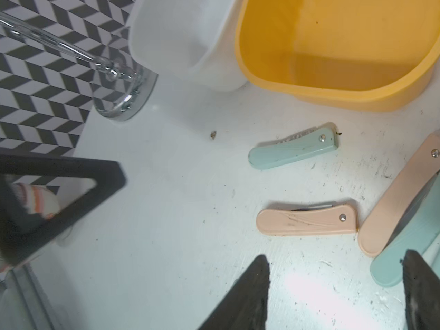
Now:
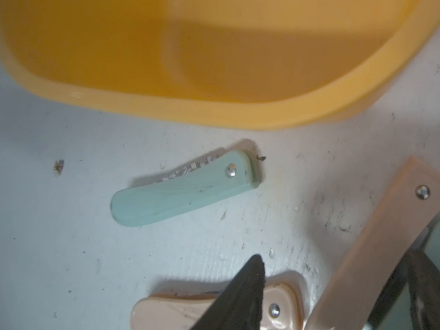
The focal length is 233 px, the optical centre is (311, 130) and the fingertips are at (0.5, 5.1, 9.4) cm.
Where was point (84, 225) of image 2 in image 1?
[227, 169]
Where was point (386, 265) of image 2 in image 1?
[410, 195]
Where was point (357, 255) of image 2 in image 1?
[393, 189]
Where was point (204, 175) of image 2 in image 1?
[306, 139]
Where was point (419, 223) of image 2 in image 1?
[431, 170]
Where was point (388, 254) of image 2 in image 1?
[412, 188]
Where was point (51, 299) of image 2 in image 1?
[203, 212]
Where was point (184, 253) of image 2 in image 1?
[287, 188]
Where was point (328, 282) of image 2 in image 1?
[375, 205]
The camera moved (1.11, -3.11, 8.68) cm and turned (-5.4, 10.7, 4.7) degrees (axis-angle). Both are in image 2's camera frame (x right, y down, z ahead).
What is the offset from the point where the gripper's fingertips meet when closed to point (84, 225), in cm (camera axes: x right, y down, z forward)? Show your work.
Match in image 1: (227, 169)
Lens distortion: small
With the camera's turn undone = (227, 169) rotated by (5.4, -10.7, -4.7) degrees = (178, 158)
Parallax in x = 178 - 84 = 94 px
Pixels from centre = 178 - 311 = -133 px
Depth = (focal length · move right - pixels from centre · move ahead) / parallax = (233 · 1.11 - (-133) · 8.68) / 94 = (258.63 - (-1154.44)) / 94 = 1413.07 / 94 = 15.0 cm
Right of the camera ≈ -14.7 cm
Down from the camera ≈ 5.7 cm
From the fingertips = (right, down, depth) - fingertips = (-14.7, 5.7, 15.0) - (0.5, 5.1, 9.4) = (-15.2, 0.6, 5.6) cm
Between the fingers? no
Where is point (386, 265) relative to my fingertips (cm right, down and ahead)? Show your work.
Match in image 1: (410, 195)
Lens distortion: small
With the camera's turn undone = (410, 195) rotated by (5.4, -10.7, -4.7) degrees = (364, 163)
Parallax in y = 163 - 265 = -102 px
Pixels from centre = 163 - 130 = 33 px
Depth = (focal length · move down - pixels from centre · move ahead) / parallax = (233 · (-3.11) - 33 · 8.68) / (-102) = (-724.63 - 286.44) / (-102) = -1011.07 / (-102) = 9.9 cm
Right of the camera ≈ 3.2 cm
Down from the camera ≈ 5.3 cm
From the fingertips = (right, down, depth) - fingertips = (3.2, 5.3, 9.9) - (0.5, 5.1, 9.4) = (2.7, 0.2, 0.5) cm
Between the fingers? maybe
